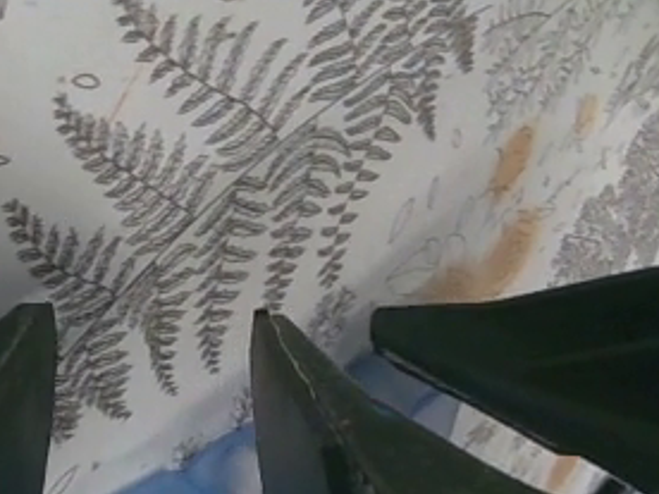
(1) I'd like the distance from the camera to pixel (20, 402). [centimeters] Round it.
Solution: 11
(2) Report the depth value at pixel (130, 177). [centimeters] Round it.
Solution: 16
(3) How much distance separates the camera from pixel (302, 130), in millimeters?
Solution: 191
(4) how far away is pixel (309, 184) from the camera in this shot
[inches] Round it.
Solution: 8
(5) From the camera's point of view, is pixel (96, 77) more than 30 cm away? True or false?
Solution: False.
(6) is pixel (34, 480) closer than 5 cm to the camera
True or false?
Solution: False.
